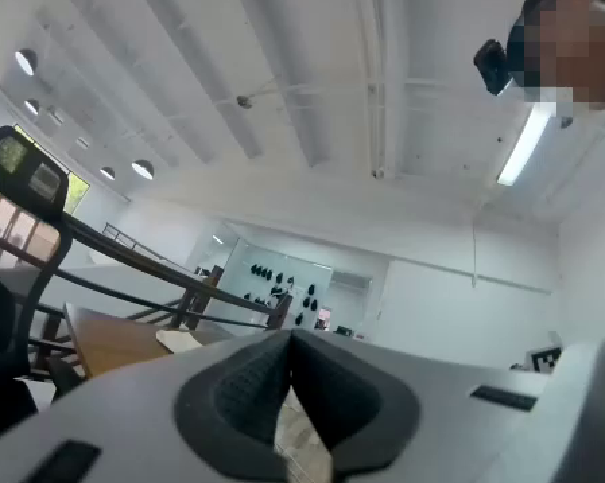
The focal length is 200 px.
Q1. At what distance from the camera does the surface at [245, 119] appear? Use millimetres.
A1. 3239 mm, roughly.

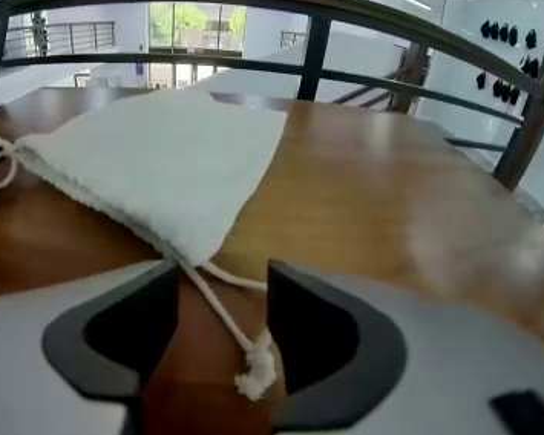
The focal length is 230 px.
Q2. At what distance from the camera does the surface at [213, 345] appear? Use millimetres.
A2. 129 mm, roughly.

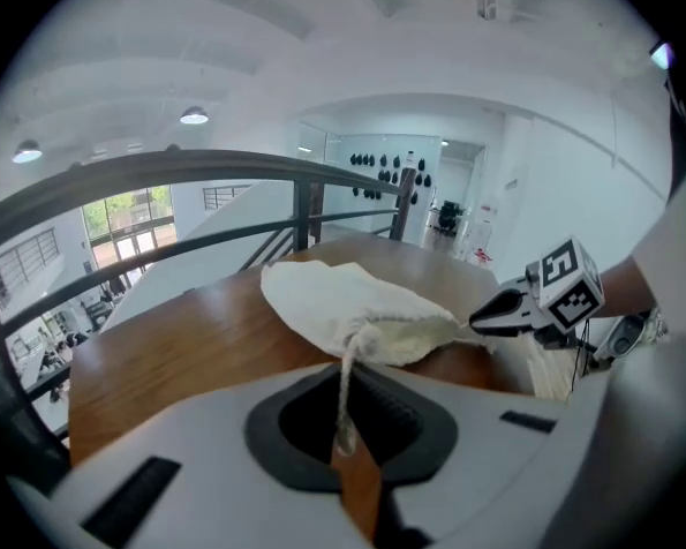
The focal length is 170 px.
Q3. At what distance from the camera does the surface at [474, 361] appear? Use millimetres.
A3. 205 mm, roughly.

